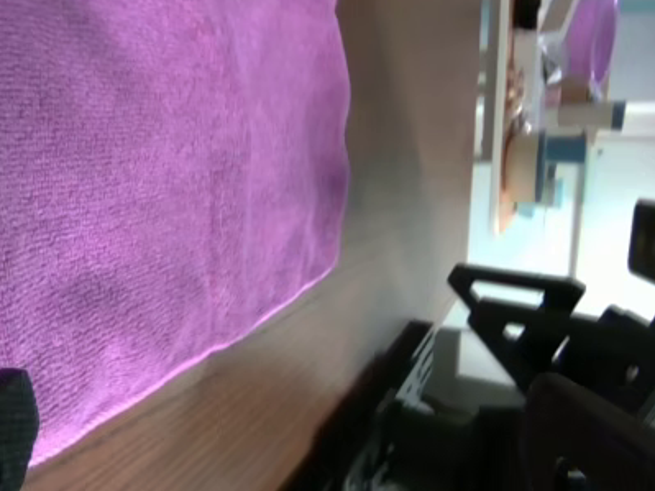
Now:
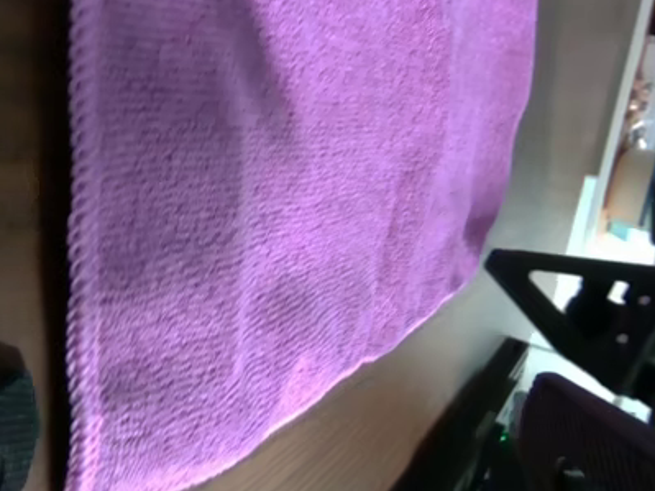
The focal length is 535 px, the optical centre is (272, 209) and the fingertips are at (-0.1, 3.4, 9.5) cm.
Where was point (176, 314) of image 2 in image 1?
out of view
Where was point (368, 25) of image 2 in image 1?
[135, 47]
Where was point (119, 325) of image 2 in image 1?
out of view
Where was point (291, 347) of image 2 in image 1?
[93, 335]
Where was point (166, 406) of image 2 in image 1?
out of view
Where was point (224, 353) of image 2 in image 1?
out of view
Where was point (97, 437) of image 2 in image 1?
out of view
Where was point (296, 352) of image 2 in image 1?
[101, 339]
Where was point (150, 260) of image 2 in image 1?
out of view
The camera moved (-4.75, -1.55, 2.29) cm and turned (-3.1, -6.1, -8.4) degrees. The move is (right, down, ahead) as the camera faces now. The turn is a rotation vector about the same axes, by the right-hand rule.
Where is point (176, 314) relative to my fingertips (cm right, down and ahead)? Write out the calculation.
Match in image 1: out of view, so can't triangulate
Estimated depth ≈ 11.2 cm
Right of the camera = (x − centre x) × depth / focal length = (176 − 272) × 11.2 / 535 = -2.0 cm
Down from the camera = (y − centre y) × depth / focal length = (314 − 209) × 11.2 / 535 = 2.2 cm
Offset = (right, down, depth) − fingertips = (-2.0, 2.2, 11.2) − (-0.1, 3.4, 9.5) = (-1.9, -1.2, 1.7) cm
Between the fingers? no
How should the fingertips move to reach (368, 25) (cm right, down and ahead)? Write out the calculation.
Match in image 1: (135, 47)
Lens distortion: small
Corrected for the turn = (135, 47) rotated by (3.1, 6.1, 8.4) degrees = (219, 4)
Disparity in x = 219 − 368 = -149 px
Pixels from centre = 219 − 272 = -53 px
Depth = (focal length × move right − pixels from centre × move ahead) / disparity = (535 × (-4.75) − (-53) × 2.29) / (-149) = (-2541.25 − (-121.37)) / (-149) = -2419.88 / (-149) = 16.2 cm
Right of the camera = (x − centre x) × depth / focal length = (368 − 272) × 16.2 / 535 = 2.9 cm
Down from the camera = (y − centre y) × depth / focal length = (25 − 209) × 16.2 / 535 = -5.6 cm
Offset = (right, down, depth) − fingertips = (2.9, -5.6, 16.2) − (-0.1, 3.4, 9.5) = (3.0, -9.0, 6.7) cm
Between the fingers? no
